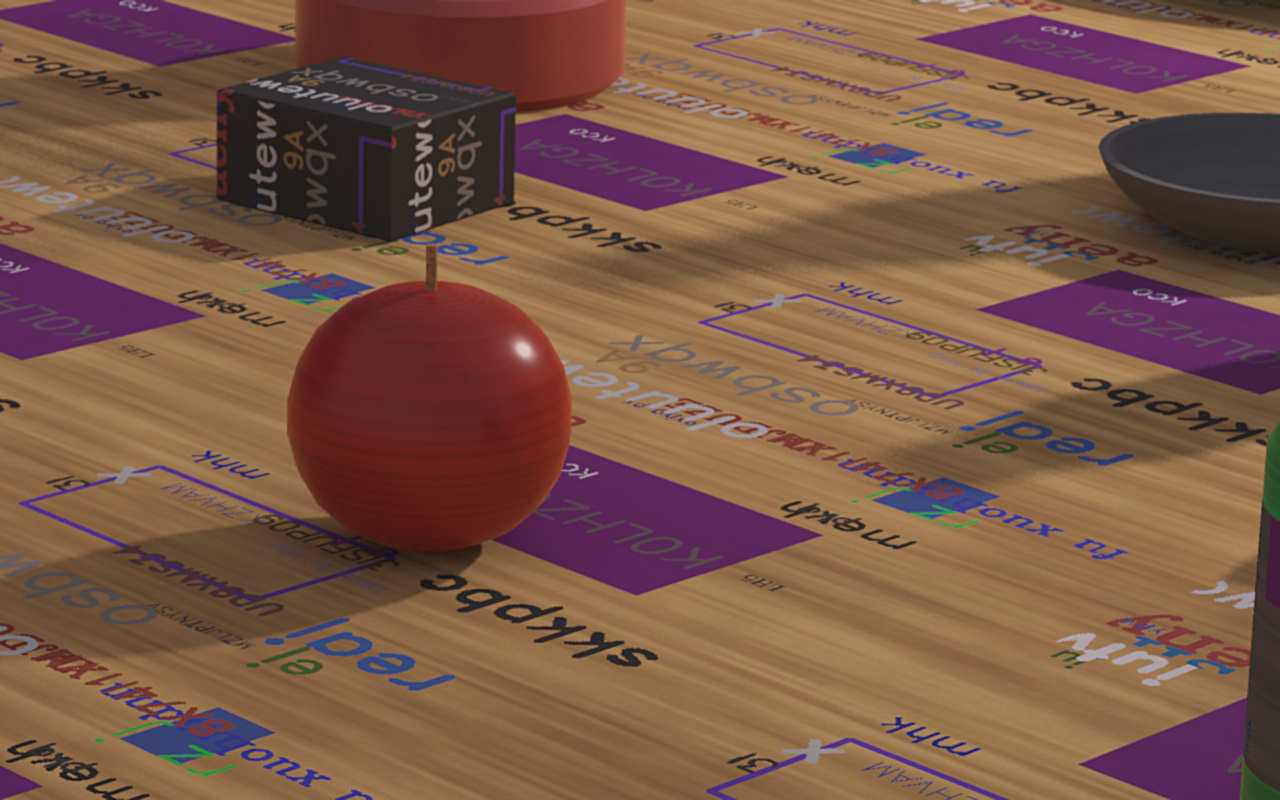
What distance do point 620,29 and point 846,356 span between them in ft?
0.913

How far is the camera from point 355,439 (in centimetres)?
93.4

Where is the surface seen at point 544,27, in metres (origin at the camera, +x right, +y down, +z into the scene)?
(-0.029, -0.113, 1.327)

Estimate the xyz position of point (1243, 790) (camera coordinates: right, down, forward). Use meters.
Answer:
(0.113, 0.073, 0.823)

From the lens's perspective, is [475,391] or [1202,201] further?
[1202,201]

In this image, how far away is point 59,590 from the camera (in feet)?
3.065

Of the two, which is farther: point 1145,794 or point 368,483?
point 368,483

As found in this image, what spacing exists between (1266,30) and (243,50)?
343 mm

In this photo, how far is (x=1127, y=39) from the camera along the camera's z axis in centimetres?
145.0

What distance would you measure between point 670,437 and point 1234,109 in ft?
1.244

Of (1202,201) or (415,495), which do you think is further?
(1202,201)

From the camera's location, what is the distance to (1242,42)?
4.757 ft

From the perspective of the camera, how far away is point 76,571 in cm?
94.5

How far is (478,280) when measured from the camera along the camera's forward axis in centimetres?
116.3

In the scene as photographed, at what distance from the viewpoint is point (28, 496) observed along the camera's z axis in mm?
991

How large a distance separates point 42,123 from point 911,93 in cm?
27.1

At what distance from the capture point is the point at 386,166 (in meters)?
1.189
